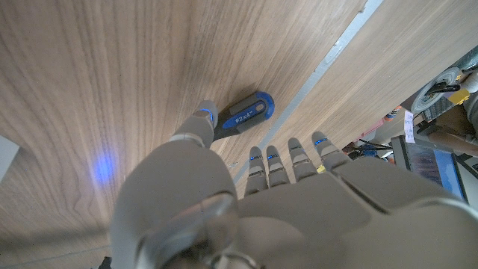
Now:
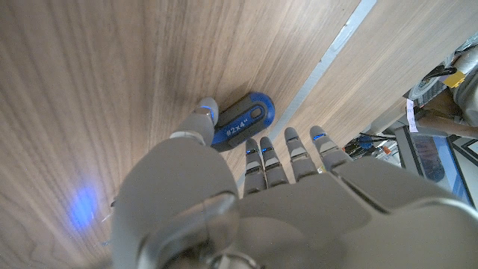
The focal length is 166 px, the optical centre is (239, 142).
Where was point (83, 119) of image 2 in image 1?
[136, 100]
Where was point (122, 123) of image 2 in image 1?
[161, 105]
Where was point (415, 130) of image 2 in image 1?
[412, 141]
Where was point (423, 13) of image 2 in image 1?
[405, 37]
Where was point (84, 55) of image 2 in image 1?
[147, 57]
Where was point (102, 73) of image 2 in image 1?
[156, 69]
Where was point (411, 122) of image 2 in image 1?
[409, 133]
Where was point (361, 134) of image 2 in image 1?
[363, 141]
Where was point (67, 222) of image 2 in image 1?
[106, 180]
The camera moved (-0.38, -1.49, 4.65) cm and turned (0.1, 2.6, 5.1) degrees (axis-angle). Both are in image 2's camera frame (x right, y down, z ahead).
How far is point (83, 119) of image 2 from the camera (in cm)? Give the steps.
In image 1: (136, 100)
Lens distortion: small
With the camera's turn undone = (136, 100) rotated by (-0.1, -2.6, -5.1) degrees = (122, 109)
Shift in x = 122 - 83 = 39 px
Pixels from centre = 122 - 239 = -117 px
Depth = (focal length · move right - pixels from centre · move ahead) / shift = (166 · (-0.38) - (-117) · 4.65) / 39 = (-63.08 - (-544.05)) / 39 = 480.97 / 39 = 12.3 cm
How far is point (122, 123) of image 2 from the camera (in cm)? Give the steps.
In image 1: (161, 105)
Lens distortion: small
With the camera's turn undone = (161, 105) rotated by (-0.1, -2.6, -5.1) degrees = (149, 112)
Shift in x = 149 - 122 = 27 px
Pixels from centre = 149 - 239 = -90 px
Depth = (focal length · move right - pixels from centre · move ahead) / shift = (166 · (-0.38) - (-90) · 4.65) / 27 = (-63.08 - (-418.5)) / 27 = 355.42 / 27 = 13.2 cm
